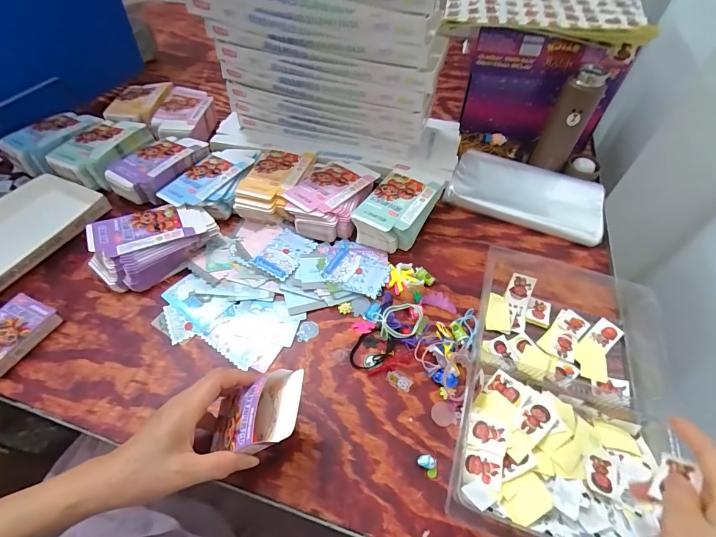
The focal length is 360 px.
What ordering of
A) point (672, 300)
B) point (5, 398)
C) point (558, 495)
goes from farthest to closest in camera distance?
point (672, 300) > point (5, 398) > point (558, 495)

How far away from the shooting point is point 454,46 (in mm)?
1051

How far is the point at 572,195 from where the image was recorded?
610 mm

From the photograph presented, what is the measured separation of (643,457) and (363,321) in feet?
1.086

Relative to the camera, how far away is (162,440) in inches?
12.17

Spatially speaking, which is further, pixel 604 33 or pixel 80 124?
pixel 80 124

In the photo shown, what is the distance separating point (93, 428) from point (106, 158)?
1.402 feet

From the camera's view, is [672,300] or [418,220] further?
[672,300]

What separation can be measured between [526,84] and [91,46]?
2.916 feet

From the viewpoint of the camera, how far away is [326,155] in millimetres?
641

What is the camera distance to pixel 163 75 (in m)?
0.904

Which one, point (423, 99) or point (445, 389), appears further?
point (423, 99)

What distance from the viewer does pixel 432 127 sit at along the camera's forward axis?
2.287ft

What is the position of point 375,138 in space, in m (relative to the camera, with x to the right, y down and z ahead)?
(0.029, -0.222, 0.619)

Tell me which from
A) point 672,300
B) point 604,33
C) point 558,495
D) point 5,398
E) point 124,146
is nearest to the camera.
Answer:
point 558,495

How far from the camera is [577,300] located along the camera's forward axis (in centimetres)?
51.2

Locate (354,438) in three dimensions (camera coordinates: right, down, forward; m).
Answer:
(-0.004, 0.187, 0.397)

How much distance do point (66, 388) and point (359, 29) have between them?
0.577 metres

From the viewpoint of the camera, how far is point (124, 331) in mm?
468

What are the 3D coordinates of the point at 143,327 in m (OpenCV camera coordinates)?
(-0.280, 0.077, 0.471)

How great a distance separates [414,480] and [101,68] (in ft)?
3.345

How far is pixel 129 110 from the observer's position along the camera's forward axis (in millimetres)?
681

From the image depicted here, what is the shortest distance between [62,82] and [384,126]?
2.269 ft
